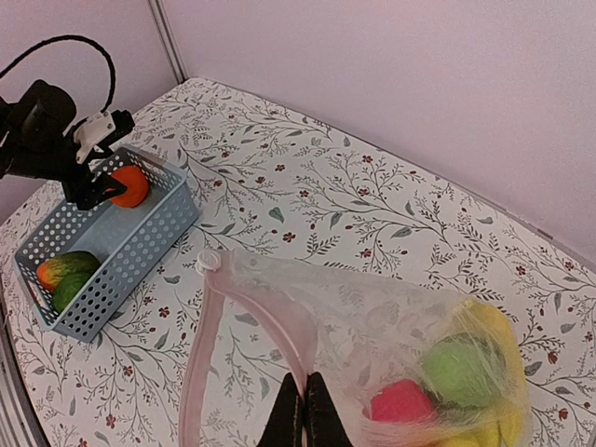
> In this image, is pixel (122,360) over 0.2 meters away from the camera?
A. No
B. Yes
B.
